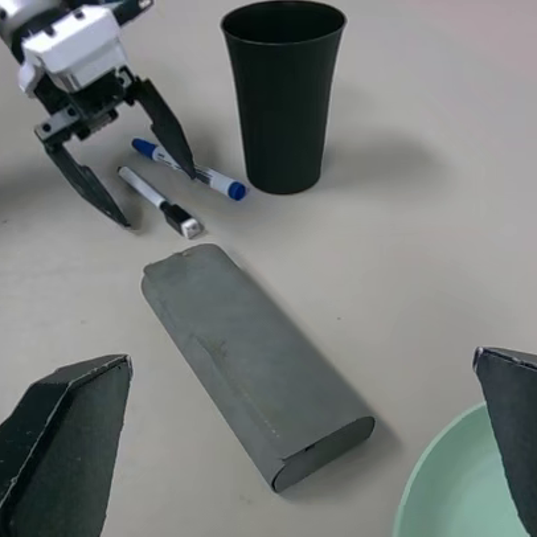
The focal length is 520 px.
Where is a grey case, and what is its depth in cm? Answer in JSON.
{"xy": [286, 404], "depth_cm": 25.0}
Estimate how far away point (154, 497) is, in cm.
24.7
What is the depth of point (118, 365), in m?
0.098
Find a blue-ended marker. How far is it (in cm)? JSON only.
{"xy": [213, 179], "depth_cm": 39.5}
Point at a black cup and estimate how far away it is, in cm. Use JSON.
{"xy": [281, 95], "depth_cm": 33.3}
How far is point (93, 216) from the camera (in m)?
0.396
